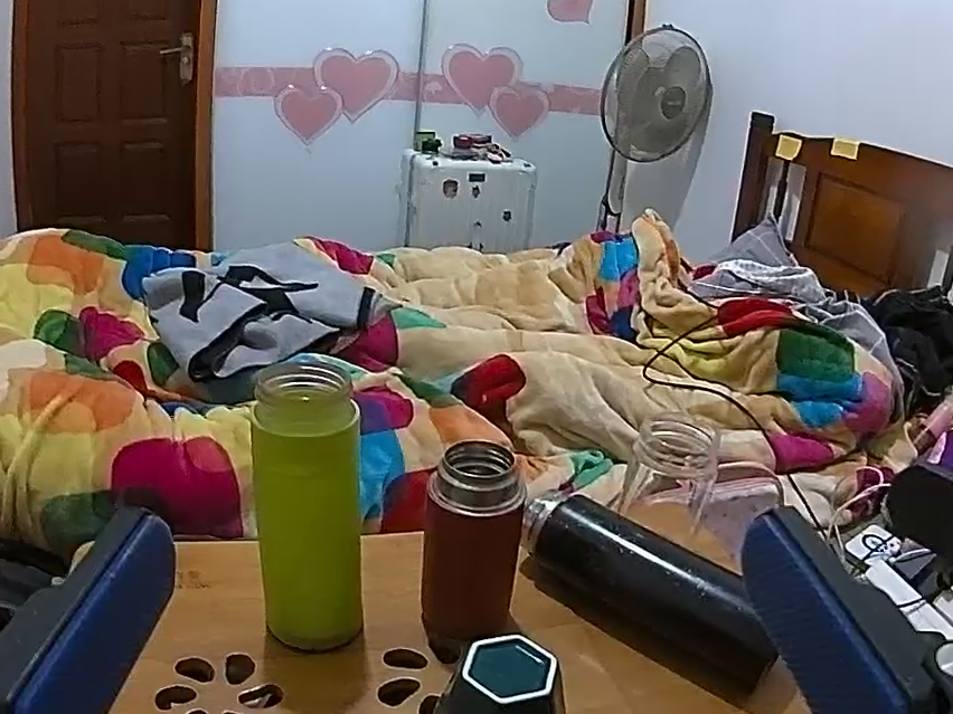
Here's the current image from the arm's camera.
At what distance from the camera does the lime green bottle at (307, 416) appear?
Maybe 34.7 centimeters.
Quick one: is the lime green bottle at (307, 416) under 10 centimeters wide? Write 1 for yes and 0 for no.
1
